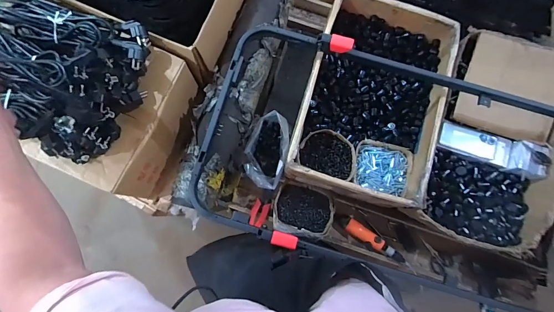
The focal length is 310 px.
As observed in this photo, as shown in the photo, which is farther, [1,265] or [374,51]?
[374,51]

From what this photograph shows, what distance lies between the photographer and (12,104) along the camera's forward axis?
621mm

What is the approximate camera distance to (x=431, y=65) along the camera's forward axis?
36.09 inches

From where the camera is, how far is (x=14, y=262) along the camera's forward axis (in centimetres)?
36.2

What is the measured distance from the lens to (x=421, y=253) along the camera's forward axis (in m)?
0.930

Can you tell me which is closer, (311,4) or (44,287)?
(44,287)

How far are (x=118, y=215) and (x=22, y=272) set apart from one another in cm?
136.3

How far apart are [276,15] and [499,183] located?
0.762 m

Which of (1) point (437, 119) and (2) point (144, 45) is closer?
(2) point (144, 45)

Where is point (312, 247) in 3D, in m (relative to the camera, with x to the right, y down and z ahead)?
(0.076, 0.198, 0.677)

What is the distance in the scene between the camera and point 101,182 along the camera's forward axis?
67.1 cm

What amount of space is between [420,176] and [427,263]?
32.2cm

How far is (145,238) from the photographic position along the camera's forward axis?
1.709m

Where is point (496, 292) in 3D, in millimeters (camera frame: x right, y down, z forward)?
(597, 371, 848)

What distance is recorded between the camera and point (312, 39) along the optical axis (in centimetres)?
76.4

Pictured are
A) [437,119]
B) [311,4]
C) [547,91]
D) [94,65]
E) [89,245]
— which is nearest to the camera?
[94,65]

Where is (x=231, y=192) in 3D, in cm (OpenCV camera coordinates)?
(-13.8, 11.2, 94.4)

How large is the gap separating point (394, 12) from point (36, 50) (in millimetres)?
904

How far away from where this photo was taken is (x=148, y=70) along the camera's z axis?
0.716 metres

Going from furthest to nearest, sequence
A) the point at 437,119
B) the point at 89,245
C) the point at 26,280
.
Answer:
the point at 89,245
the point at 437,119
the point at 26,280

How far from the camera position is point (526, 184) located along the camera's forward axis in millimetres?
848

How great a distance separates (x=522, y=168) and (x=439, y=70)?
0.348m

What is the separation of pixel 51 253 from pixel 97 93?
33.1 centimetres
